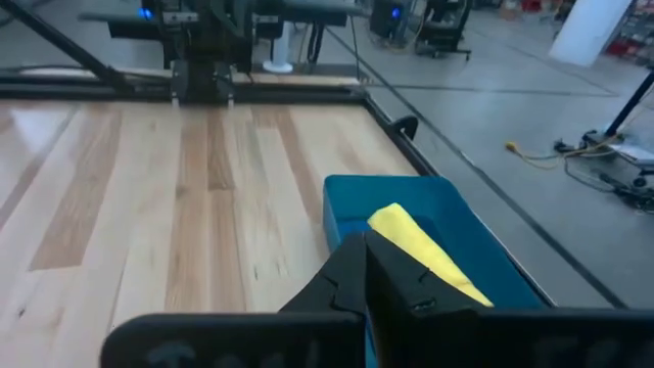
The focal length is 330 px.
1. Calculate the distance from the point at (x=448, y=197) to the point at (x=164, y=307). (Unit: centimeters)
38.1 cm
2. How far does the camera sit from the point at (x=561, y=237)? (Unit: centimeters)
190.3 cm
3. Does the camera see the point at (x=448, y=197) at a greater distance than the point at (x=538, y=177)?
No
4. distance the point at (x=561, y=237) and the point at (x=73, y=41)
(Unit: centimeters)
231.0 cm
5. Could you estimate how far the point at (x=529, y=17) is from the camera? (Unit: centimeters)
630.5 cm
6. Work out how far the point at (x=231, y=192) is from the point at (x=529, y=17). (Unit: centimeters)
778.2 cm
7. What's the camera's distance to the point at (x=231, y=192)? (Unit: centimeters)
49.2 cm
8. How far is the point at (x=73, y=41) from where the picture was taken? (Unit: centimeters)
59.5 cm
